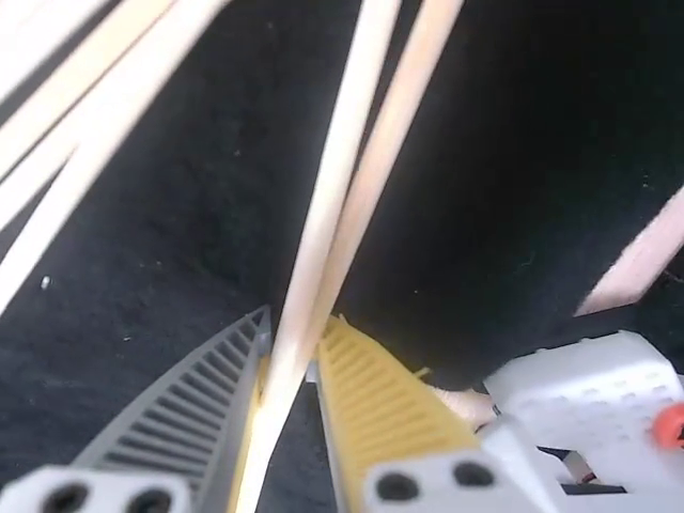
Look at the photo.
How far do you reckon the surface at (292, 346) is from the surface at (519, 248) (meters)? Approx. 0.078 meters.
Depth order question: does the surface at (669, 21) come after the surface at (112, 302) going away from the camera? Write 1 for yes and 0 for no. 0
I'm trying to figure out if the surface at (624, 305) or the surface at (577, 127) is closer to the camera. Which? The surface at (577, 127).
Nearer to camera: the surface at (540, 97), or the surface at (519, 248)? The surface at (540, 97).
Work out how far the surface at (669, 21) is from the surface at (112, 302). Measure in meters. Approx. 0.170 meters.
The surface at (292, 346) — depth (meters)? Approx. 0.122 meters.
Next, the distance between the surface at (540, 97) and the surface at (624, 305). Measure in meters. Approx. 0.082 meters.
